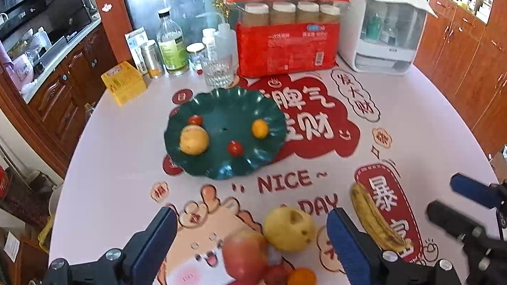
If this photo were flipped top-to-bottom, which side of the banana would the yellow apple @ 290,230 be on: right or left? left
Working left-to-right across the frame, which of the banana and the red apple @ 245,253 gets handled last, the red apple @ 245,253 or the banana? the banana
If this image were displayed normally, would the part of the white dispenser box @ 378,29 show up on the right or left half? right
